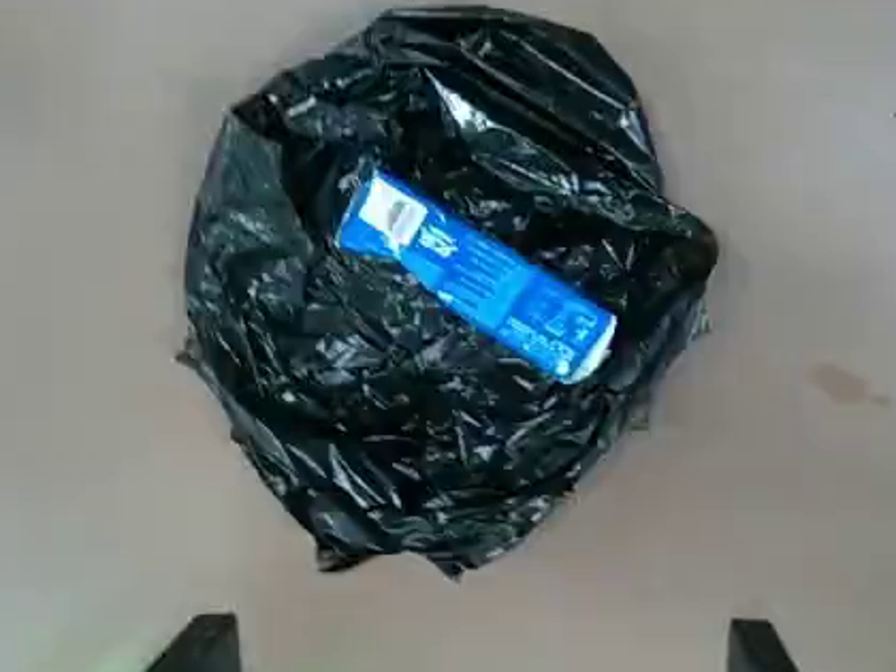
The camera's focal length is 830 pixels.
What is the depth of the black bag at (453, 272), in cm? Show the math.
Actual size ≈ 33.1 cm
Edge pixels: (231, 417), (652, 144)
Size in the image = sqrt((652 - 231)^2 + (417 - 144)^2) = 502 px
Depth = focal length * actual size / size in the image = 830 * 33.1 / 502 = 54.7 cm
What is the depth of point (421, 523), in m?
0.579
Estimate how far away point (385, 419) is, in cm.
60.9
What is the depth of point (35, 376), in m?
0.601
